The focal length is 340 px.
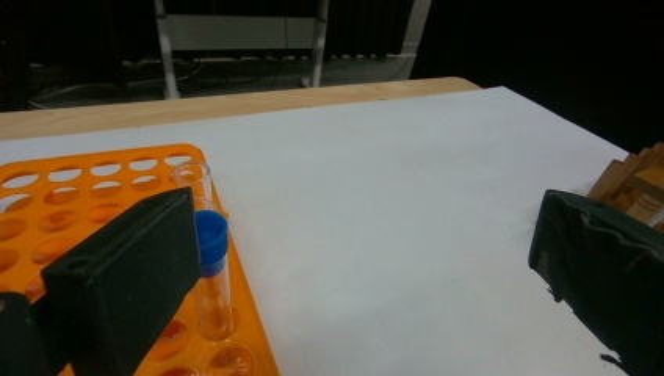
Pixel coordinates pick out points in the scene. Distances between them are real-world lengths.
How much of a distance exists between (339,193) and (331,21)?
2.173 metres

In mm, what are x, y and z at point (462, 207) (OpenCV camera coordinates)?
(128, 19, 328)

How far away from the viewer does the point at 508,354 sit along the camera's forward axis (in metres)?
0.215

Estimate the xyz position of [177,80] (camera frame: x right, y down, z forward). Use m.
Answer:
(-0.809, -0.567, 1.785)

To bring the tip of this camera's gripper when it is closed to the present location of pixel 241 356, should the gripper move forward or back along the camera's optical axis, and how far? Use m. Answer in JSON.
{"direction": "forward", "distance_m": 0.033}

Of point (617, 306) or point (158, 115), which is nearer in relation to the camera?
point (617, 306)

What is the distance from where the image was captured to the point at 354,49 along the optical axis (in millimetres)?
2404

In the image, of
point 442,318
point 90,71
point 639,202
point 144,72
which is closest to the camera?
point 442,318

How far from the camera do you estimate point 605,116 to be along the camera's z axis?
0.905 m

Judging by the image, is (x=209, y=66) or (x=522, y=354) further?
(x=209, y=66)

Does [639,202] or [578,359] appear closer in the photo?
[578,359]

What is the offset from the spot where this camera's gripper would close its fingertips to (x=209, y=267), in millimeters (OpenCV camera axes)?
(-51, 20, 0)

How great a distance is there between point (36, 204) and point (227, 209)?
120mm

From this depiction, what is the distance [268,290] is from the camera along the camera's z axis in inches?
8.88

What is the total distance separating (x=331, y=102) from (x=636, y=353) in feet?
1.552

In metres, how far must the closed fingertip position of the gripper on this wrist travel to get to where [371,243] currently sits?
0.166

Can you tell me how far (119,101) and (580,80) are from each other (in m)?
1.788

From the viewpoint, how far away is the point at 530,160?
421mm

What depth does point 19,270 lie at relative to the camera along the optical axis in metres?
0.160

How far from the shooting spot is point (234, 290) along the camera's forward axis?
16.9 centimetres

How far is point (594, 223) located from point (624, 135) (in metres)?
1.076

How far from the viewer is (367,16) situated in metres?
2.283

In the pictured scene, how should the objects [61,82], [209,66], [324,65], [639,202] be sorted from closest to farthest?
[639,202]
[61,82]
[209,66]
[324,65]

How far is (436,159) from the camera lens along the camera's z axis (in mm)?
391

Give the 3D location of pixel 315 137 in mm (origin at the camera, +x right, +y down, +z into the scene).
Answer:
(-17, -58, 387)

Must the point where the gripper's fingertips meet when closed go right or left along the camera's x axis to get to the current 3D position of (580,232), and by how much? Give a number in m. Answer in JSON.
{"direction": "right", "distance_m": 0.042}

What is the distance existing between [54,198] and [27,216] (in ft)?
0.068
